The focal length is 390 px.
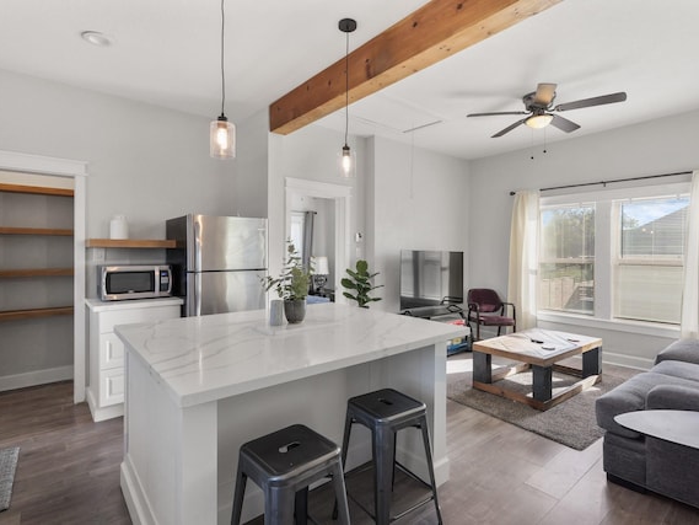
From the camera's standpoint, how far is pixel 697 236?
163 inches

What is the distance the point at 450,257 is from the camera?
560 centimetres

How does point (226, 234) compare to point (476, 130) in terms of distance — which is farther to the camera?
point (476, 130)

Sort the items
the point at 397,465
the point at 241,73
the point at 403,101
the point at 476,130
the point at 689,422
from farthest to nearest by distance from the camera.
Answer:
the point at 476,130
the point at 403,101
the point at 241,73
the point at 397,465
the point at 689,422

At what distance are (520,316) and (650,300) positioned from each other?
1501mm

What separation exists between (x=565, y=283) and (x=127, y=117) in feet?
18.5

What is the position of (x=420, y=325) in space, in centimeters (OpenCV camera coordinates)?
(41, 36, 223)

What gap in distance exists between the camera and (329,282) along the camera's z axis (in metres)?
7.36

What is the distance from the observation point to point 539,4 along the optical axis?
1.90 meters

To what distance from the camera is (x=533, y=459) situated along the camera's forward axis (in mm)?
2524

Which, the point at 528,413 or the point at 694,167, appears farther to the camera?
the point at 694,167

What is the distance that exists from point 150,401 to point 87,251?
250 centimetres

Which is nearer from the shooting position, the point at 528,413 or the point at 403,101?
the point at 528,413

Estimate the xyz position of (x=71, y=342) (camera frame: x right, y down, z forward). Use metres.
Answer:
(-2.96, 0.85, 4.09)

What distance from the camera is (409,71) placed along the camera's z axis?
2.60 m

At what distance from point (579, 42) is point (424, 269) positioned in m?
3.08

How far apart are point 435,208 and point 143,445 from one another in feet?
16.2

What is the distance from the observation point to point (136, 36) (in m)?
2.66

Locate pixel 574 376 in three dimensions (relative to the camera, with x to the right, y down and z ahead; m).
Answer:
(2.39, 1.22, 4.13)

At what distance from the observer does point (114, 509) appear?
199cm

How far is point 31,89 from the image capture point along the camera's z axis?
3.25 m

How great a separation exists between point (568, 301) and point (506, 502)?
3978mm

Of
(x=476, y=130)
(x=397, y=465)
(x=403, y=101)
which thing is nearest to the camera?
(x=397, y=465)
